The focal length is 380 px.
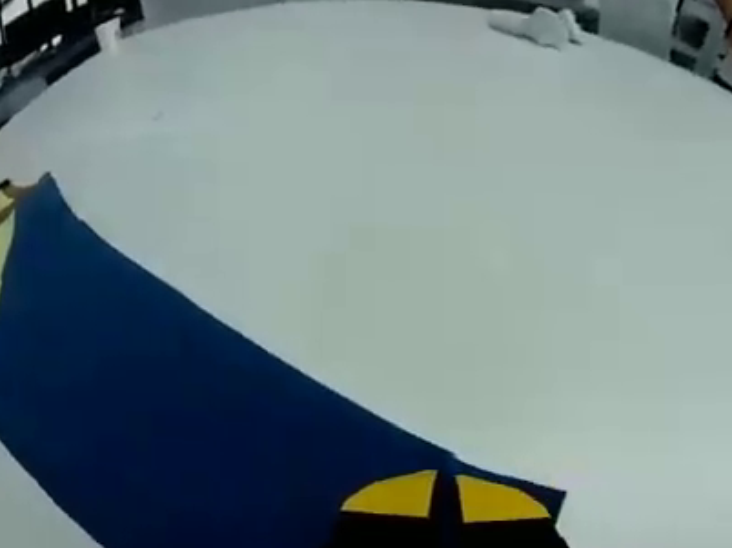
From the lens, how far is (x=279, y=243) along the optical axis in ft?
0.627

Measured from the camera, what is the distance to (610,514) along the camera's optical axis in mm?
97

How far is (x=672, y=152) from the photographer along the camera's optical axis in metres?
0.261

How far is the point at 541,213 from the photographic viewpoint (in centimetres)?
19.8

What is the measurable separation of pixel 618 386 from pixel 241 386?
153 mm

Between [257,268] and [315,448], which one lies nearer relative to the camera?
[315,448]

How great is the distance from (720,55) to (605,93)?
1.820 meters

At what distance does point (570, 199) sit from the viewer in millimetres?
208

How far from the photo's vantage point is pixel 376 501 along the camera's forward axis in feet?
0.286

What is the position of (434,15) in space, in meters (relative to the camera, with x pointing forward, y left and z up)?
(0.551, -0.094, 0.449)

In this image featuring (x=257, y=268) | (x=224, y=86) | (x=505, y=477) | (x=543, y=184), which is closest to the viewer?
(x=505, y=477)

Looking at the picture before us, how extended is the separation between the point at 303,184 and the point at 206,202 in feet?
0.198

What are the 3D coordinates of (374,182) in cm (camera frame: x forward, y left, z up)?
(21.9, -0.4, 5.2)

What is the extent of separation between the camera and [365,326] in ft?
0.515

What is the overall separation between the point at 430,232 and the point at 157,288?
142 millimetres

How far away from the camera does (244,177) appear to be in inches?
9.09

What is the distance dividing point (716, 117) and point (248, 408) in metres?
0.661

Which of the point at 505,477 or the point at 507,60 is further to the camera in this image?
the point at 507,60

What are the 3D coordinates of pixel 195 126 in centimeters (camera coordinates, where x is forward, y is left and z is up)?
(28.9, 14.9, 12.4)

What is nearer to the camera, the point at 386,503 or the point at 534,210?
the point at 386,503

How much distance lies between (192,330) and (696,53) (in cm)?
216.8

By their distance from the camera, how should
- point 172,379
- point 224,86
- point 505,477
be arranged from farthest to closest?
point 224,86 → point 172,379 → point 505,477

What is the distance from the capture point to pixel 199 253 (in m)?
0.190
